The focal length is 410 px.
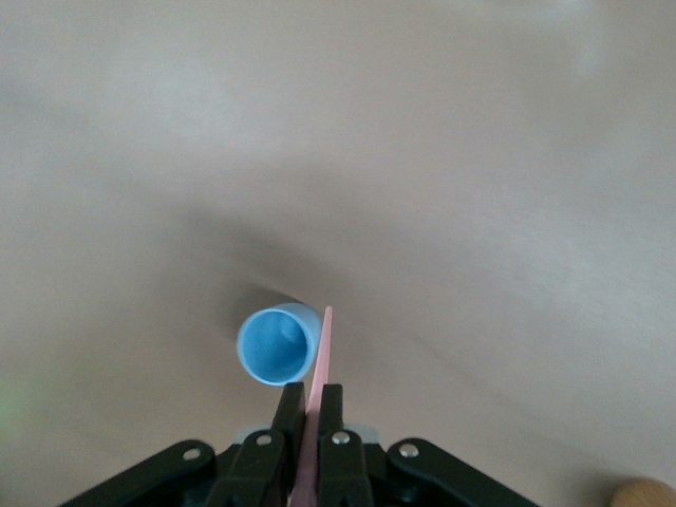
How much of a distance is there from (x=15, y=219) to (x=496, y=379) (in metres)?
0.68

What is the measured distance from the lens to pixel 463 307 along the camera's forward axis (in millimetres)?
482

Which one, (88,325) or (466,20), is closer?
(466,20)

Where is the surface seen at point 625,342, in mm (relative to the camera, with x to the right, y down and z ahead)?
(321, 99, 456)

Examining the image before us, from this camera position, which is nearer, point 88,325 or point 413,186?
point 413,186

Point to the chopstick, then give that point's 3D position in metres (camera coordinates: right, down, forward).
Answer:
[320, 359], at (-0.009, 0.049, 0.191)

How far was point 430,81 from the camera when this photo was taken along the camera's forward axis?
473 millimetres

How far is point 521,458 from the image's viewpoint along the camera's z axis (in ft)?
1.58

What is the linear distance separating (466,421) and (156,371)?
1.337 ft

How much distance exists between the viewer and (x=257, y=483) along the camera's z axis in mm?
91

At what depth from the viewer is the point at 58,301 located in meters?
0.57

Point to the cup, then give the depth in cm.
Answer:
(278,343), 50.1 cm

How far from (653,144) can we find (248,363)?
0.50 meters

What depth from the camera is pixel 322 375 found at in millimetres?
179

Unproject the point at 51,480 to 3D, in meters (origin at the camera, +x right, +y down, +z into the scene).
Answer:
(-0.420, 0.326, 0.588)

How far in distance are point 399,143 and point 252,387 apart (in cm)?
35.8

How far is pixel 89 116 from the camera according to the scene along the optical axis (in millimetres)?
545

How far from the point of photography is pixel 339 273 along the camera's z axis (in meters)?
0.50

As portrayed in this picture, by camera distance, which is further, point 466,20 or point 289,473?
point 466,20
